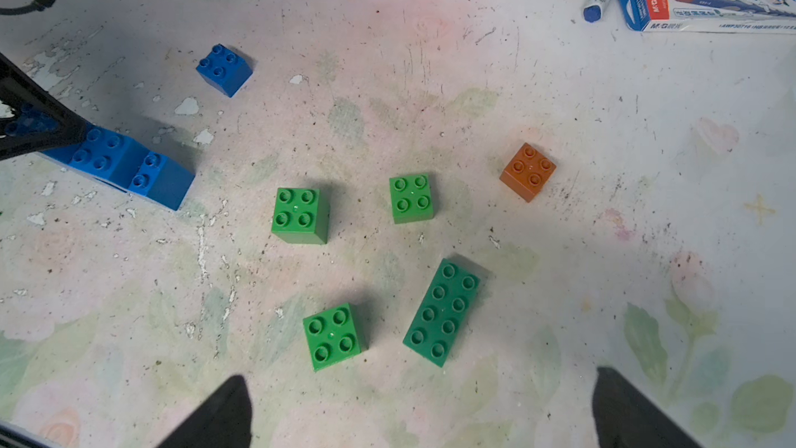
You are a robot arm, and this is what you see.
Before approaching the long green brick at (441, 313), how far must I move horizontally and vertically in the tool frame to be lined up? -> 1.9 centimeters right; 11.7 centimeters down
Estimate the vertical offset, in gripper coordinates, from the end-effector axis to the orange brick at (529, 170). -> 4.8 centimeters down
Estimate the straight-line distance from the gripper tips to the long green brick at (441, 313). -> 17.9 centimeters
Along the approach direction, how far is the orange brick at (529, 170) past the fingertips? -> 20.9 centimeters
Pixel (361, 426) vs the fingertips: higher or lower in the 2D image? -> lower
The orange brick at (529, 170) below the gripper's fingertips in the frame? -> no
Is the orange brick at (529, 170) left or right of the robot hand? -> right
